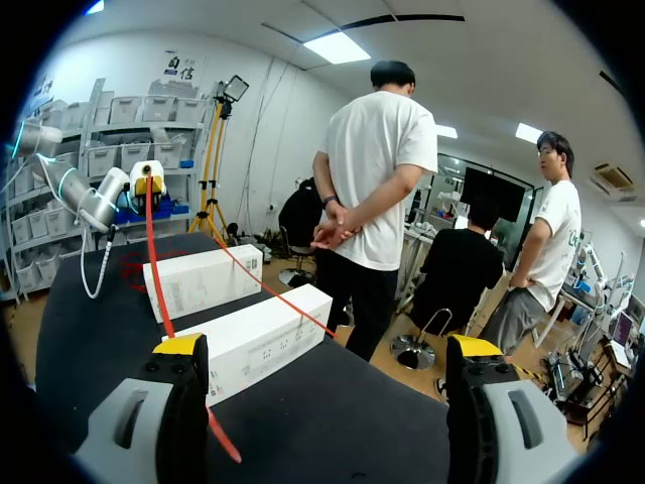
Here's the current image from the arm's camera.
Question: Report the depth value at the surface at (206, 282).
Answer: It's 38.5 centimeters away.

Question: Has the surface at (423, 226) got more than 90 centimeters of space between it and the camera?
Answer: Yes.

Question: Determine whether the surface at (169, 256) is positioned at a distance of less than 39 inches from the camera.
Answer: Yes.

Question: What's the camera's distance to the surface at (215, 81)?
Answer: Close to 162.0 centimeters.

